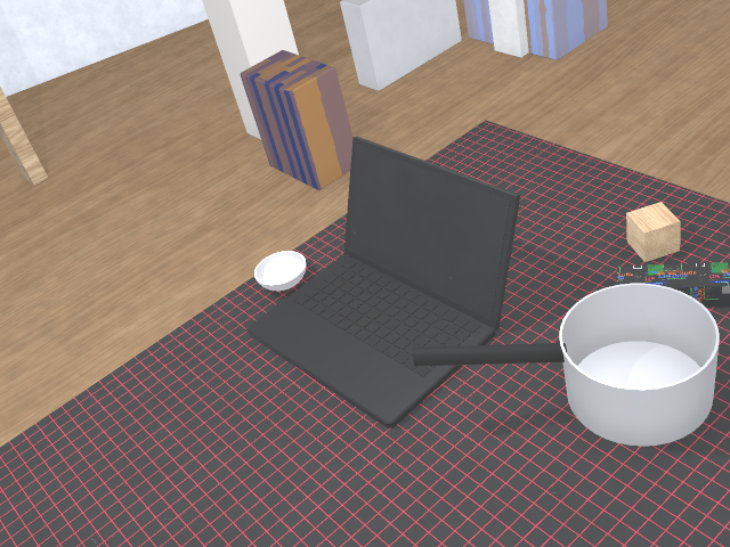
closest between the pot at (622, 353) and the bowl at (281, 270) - the pot
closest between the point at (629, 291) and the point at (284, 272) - the point at (629, 291)
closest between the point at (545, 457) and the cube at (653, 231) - the point at (545, 457)
